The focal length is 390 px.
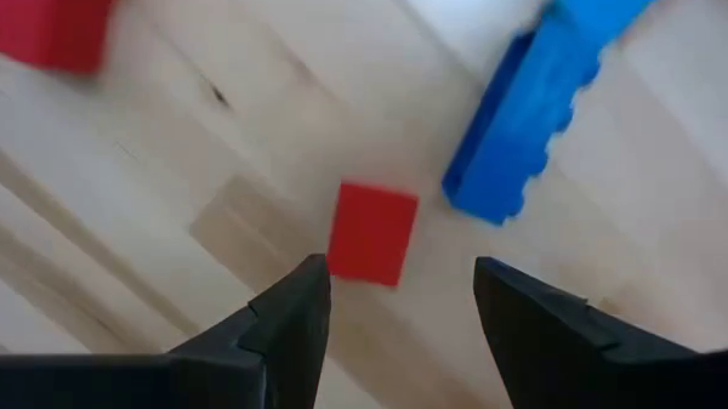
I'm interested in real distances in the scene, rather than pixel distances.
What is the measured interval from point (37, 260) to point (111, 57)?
0.107 m

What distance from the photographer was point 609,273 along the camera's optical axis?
6.62 inches

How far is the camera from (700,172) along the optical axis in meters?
0.153

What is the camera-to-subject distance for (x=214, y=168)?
0.558 ft

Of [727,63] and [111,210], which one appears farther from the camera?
[111,210]

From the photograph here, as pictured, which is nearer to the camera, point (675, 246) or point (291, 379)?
point (291, 379)

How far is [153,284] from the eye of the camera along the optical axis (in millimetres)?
189

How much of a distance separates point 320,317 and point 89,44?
0.139 metres

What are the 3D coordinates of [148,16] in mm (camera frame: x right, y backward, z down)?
(-84, -154, -74)

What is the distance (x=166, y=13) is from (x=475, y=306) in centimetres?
17.7

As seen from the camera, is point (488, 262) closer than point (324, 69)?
Yes

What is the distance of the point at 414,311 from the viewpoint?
7.15 inches

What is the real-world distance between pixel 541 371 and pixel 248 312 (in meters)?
0.057

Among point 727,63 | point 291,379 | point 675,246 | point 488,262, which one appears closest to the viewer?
point 291,379

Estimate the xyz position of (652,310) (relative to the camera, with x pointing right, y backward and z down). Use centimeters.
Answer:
(12.8, -17.1, 4.7)

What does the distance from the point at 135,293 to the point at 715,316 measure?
0.873ft

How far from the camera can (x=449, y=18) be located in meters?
0.145

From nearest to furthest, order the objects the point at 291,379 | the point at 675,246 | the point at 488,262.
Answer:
the point at 291,379, the point at 488,262, the point at 675,246

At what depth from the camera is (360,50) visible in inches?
5.95

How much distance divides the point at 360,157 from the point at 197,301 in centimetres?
10.6

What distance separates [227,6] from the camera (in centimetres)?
15.1

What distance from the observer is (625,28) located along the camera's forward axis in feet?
0.419

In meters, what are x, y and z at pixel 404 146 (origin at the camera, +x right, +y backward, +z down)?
(0.017, -0.160, -0.024)
